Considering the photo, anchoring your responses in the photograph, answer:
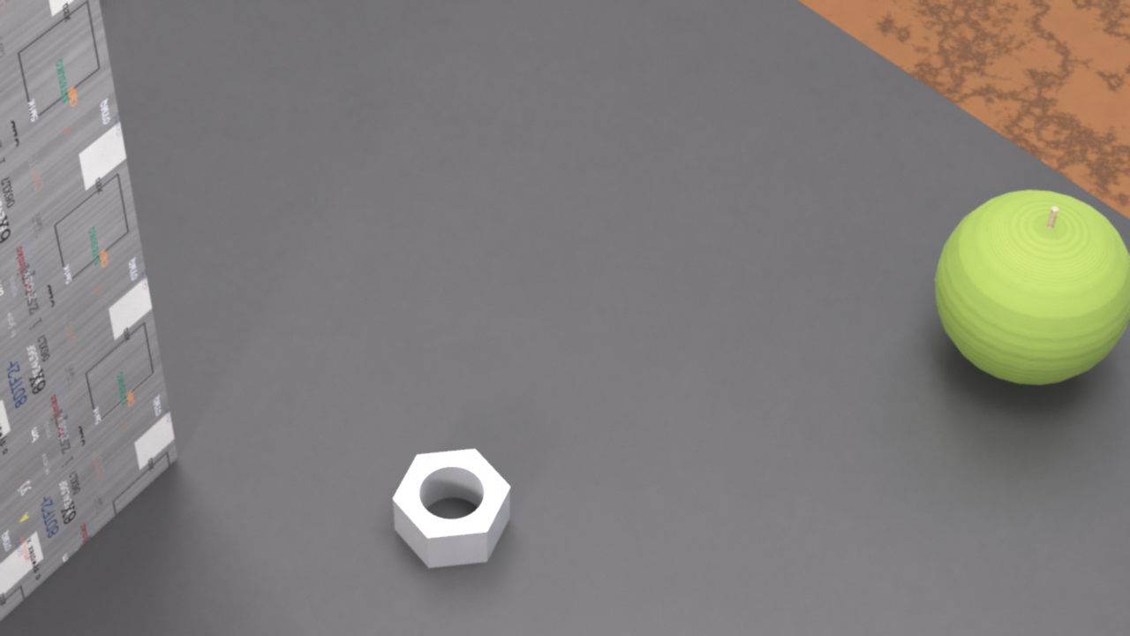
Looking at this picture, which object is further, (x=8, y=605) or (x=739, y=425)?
(x=739, y=425)

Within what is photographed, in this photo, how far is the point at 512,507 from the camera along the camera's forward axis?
925 mm

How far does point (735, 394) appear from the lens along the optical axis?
0.96 meters

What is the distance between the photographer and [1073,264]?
919mm

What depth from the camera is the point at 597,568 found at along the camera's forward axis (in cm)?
90.7

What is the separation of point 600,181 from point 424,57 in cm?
10.9

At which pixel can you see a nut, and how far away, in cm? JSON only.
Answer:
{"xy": [447, 483], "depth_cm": 92.0}

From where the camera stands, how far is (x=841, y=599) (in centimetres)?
90.1

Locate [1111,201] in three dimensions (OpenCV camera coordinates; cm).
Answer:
(51.5, -10.9, 225.1)

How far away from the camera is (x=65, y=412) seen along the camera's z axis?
852 millimetres

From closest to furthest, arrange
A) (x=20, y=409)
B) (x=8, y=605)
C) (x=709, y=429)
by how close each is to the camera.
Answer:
(x=20, y=409), (x=8, y=605), (x=709, y=429)

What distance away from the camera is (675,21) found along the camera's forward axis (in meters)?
1.10

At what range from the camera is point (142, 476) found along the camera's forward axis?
3.017 feet

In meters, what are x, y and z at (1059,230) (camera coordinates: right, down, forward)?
(0.192, -0.034, 0.926)

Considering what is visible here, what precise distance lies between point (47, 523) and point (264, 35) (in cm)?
29.8

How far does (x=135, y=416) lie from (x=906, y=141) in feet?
1.21

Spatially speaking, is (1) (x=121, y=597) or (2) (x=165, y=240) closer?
(1) (x=121, y=597)

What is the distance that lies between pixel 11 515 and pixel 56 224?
4.89 inches
